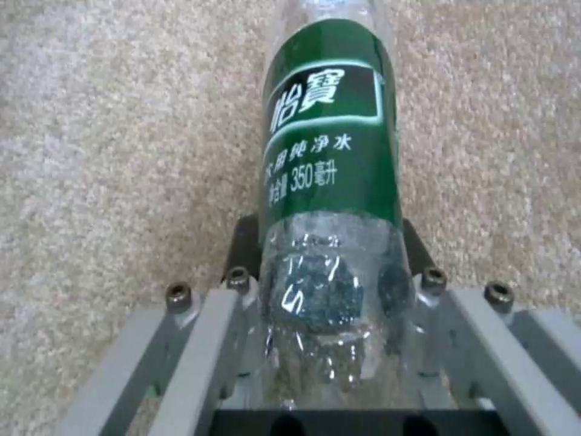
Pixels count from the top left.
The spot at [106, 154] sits 15.1 centimeters from the camera.
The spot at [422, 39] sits 18.1 centimeters from the camera.
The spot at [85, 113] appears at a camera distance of 15.9 centimeters.
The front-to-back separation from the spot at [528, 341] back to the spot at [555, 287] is 5.8 centimeters.
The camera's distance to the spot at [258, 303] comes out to 9.0 centimeters.
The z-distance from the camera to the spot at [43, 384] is 11.7 centimeters.
